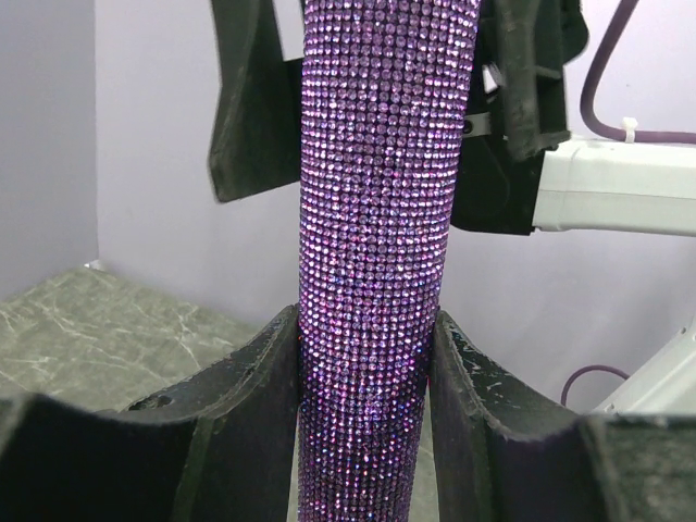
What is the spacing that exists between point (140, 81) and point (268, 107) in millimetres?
649

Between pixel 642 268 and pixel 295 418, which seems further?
pixel 642 268

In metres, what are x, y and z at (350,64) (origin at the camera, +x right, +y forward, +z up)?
(0.001, 0.099, 0.041)

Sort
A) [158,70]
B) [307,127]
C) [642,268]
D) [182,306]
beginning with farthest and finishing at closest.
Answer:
[182,306] → [158,70] → [642,268] → [307,127]

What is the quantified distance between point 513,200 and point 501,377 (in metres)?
0.202

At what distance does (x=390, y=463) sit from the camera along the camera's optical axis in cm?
12.7

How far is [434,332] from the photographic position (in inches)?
4.78

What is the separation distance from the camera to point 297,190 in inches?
27.50

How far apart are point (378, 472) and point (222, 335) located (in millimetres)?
629

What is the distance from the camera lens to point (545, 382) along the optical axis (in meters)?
0.685

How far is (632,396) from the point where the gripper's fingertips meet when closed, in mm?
317

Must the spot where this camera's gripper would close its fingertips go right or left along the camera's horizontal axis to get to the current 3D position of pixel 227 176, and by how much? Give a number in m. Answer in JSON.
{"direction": "left", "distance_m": 0.040}

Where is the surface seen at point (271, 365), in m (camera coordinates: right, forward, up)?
(-0.015, 0.097, -0.021)

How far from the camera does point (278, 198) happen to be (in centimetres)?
71.1

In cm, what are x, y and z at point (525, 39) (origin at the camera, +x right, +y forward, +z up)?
(4.8, 12.2, 5.9)

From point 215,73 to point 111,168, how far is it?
0.247m

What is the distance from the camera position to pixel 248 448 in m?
0.076

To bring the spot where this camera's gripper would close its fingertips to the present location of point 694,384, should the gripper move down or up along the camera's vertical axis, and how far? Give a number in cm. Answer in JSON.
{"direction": "down", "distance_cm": 7.2}

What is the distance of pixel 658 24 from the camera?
50.4 cm

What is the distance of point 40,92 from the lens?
659 mm

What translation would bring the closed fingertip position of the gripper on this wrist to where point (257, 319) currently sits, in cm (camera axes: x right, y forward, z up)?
(-15.6, 65.1, -7.9)

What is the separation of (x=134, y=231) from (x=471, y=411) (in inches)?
32.80

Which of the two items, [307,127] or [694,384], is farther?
[694,384]

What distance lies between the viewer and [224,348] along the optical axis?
695mm

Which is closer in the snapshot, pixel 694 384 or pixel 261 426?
pixel 261 426

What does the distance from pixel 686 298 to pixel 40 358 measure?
0.830m

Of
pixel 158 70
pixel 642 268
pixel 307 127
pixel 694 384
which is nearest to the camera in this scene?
pixel 307 127
